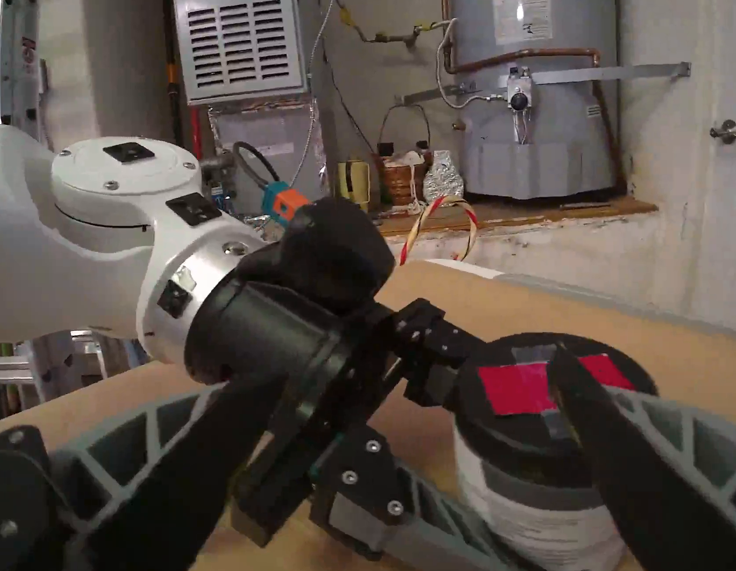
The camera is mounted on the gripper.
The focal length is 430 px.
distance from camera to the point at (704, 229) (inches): 46
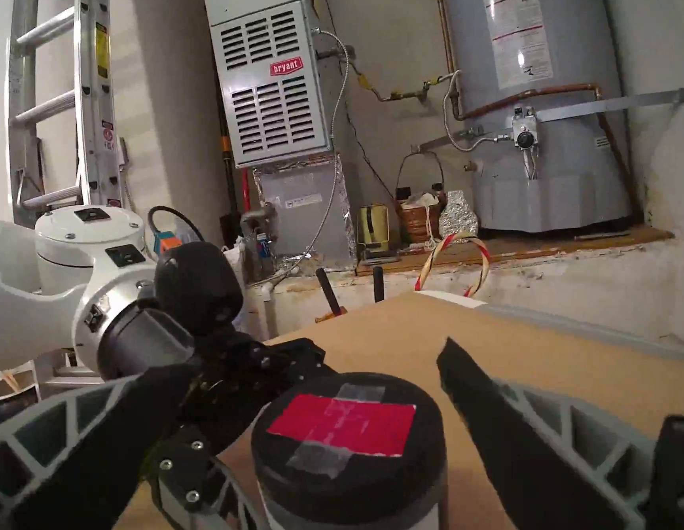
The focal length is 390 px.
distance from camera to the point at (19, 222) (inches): 45
